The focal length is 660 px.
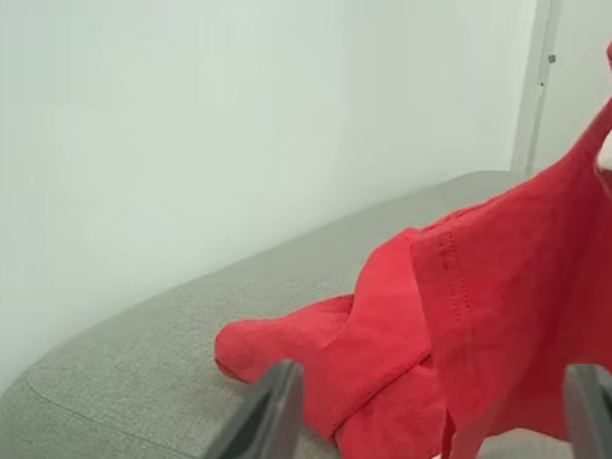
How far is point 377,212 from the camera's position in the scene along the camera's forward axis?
94.6 centimetres

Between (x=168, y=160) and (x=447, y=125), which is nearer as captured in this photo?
(x=168, y=160)

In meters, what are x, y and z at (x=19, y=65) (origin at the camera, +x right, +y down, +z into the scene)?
(-0.205, -0.116, 0.551)

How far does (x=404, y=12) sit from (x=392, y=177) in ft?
0.822

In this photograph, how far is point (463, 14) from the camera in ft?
4.024

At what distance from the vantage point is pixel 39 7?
55.6 cm

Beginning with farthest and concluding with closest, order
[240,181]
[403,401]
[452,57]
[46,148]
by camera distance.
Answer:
1. [452,57]
2. [240,181]
3. [46,148]
4. [403,401]

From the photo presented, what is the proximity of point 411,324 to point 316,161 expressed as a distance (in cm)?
53.5

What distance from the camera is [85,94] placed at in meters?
0.605

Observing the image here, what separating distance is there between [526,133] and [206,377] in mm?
1249

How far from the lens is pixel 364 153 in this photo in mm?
1025

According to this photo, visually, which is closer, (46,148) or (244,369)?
(244,369)

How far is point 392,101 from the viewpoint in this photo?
1063 mm

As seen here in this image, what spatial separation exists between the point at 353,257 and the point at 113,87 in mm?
273

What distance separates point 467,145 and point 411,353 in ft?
3.452

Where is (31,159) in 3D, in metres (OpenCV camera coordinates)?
(-0.210, -0.051, 0.573)

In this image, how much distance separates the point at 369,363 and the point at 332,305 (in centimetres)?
7.8

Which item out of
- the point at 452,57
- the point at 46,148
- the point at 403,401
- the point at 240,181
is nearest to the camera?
the point at 403,401

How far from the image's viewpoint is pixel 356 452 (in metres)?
0.377

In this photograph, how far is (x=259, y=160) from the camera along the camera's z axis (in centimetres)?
81.1

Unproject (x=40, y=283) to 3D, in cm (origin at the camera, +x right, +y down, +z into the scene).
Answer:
(-22.0, 4.9, 59.7)

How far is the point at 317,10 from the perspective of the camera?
847mm

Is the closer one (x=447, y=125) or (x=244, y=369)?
(x=244, y=369)
